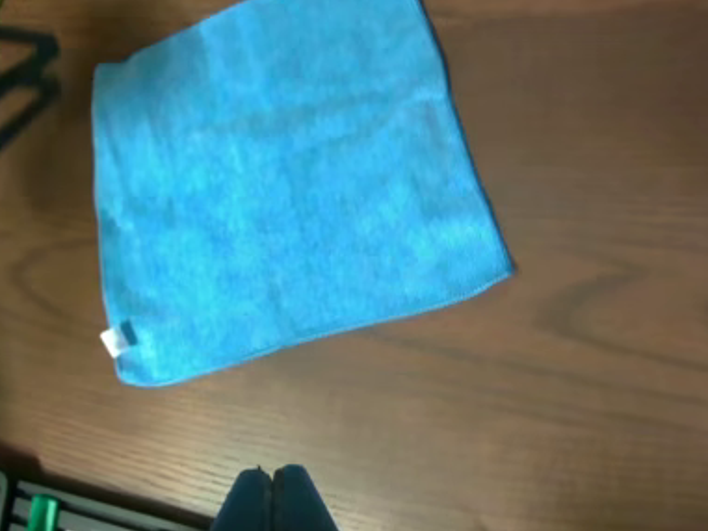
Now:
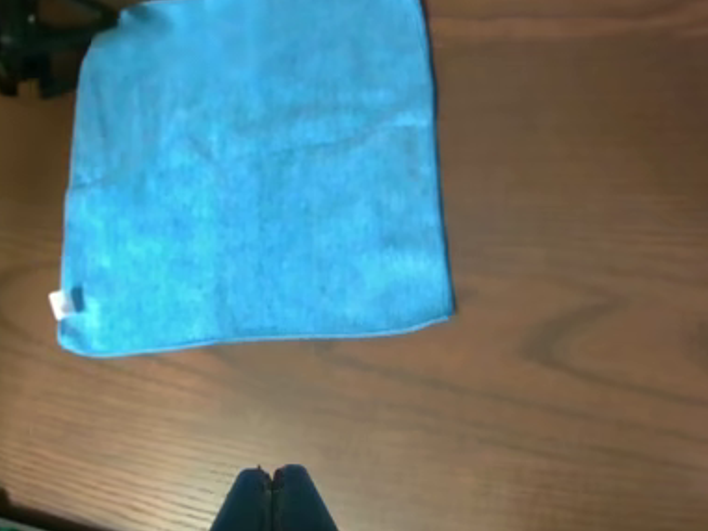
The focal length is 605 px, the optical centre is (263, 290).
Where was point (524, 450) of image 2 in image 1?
[542, 417]
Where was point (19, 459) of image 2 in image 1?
[51, 429]
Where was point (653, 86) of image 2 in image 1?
[674, 57]
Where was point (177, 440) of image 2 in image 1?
[203, 410]
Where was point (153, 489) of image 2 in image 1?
[179, 457]
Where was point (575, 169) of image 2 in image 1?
[594, 142]
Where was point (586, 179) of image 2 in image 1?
[605, 151]
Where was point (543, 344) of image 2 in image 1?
[561, 314]
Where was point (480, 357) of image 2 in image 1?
[499, 327]
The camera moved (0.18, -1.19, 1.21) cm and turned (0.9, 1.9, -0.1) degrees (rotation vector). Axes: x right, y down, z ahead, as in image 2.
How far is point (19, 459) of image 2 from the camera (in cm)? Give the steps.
Same point in image 1: (51, 429)
Lens distortion: small
Corrected for the turn = (51, 429) rotated by (-0.9, -1.9, 0.1) degrees = (27, 440)
Disparity in y = 440 - 459 = -19 px
Pixels from centre = 440 - 290 = 150 px
Depth = (focal length * move down - pixels from centre * move ahead) / disparity = (605 * (-1.19) - 150 * 1.21) / (-19) = (-719.95 - 181.5) / (-19) = -901.45 / (-19) = 47.4 cm
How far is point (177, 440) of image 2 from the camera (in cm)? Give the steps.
Same point in image 1: (203, 410)
Lens distortion: small
Corrected for the turn = (203, 410) rotated by (-0.9, -1.9, 0.1) degrees = (182, 420)
Disparity in y = 420 - 440 = -20 px
Pixels from centre = 420 - 290 = 130 px
Depth = (focal length * move down - pixels from centre * move ahead) / disparity = (605 * (-1.19) - 130 * 1.21) / (-20) = (-719.95 - 157.3) / (-20) = -877.25 / (-20) = 43.9 cm
